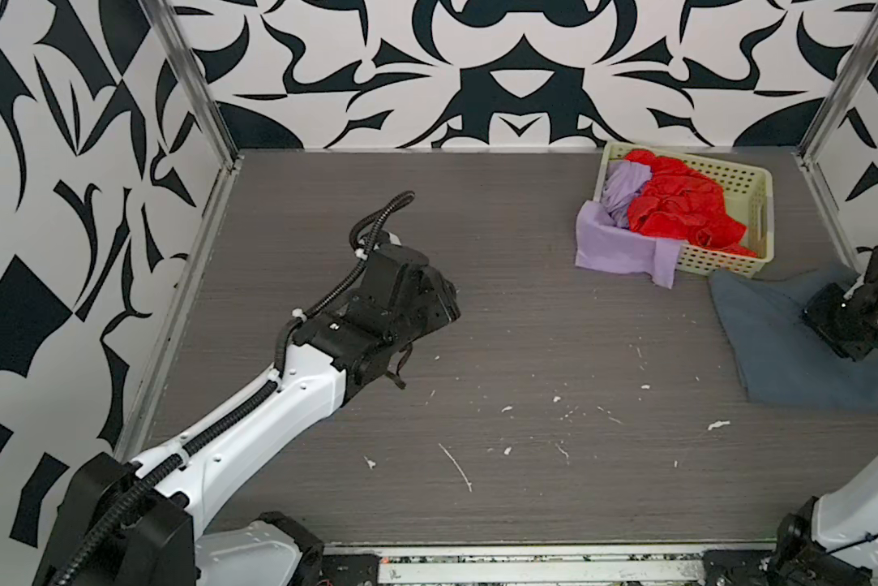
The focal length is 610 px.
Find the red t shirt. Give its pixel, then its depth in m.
(681, 202), 1.024 m
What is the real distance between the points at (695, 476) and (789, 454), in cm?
14.0
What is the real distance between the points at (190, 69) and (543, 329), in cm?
77.4
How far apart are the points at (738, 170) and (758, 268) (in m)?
0.202
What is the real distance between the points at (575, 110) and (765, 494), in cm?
73.6
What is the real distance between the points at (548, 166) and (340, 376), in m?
0.794
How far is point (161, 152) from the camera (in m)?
1.056
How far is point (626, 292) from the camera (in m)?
1.035
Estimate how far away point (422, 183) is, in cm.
125.8
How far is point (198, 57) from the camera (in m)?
1.116
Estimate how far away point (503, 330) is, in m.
0.981
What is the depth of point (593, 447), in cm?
87.1
